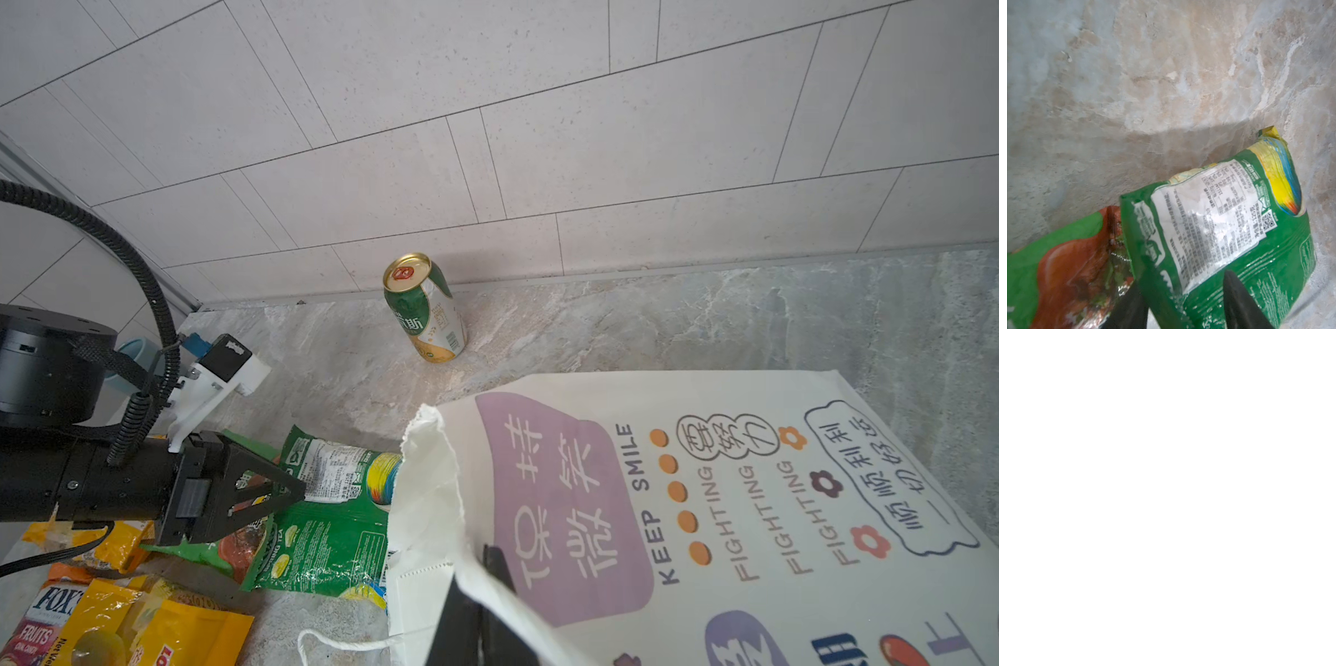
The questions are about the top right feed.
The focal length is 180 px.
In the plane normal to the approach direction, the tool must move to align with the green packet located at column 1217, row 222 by 1.8 cm right and 2.0 cm up.
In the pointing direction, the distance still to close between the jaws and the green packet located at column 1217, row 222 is 1.9 cm.
